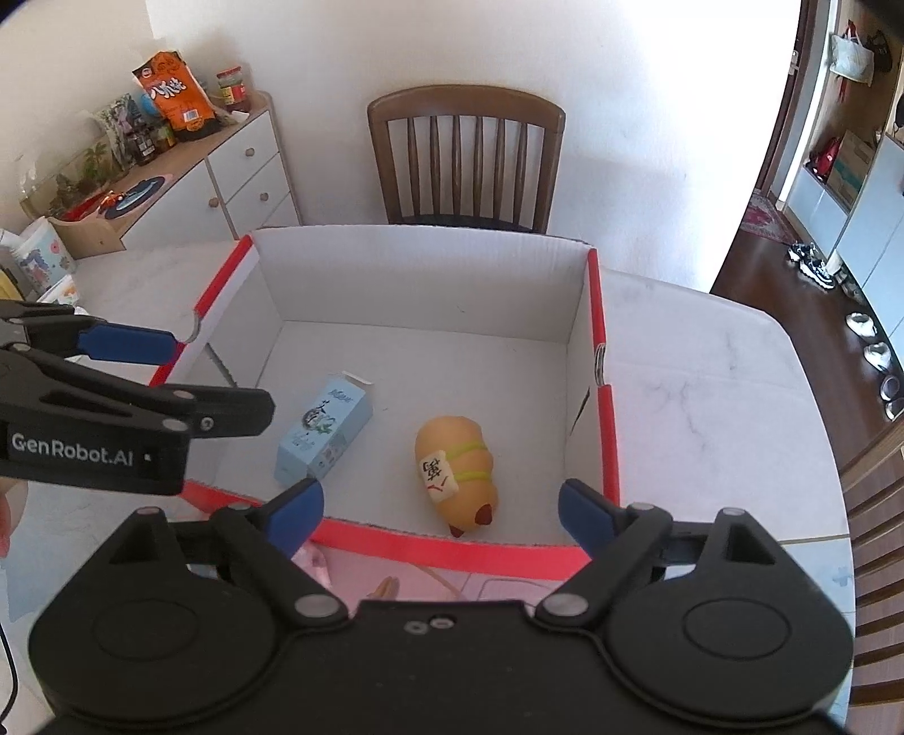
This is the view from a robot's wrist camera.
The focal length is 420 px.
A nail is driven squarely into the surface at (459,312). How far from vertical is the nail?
89 deg
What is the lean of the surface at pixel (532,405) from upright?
89 deg
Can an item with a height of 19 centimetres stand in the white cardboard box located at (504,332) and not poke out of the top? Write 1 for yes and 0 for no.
0
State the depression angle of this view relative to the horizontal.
53 deg
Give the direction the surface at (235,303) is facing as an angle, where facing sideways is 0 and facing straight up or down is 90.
3 deg
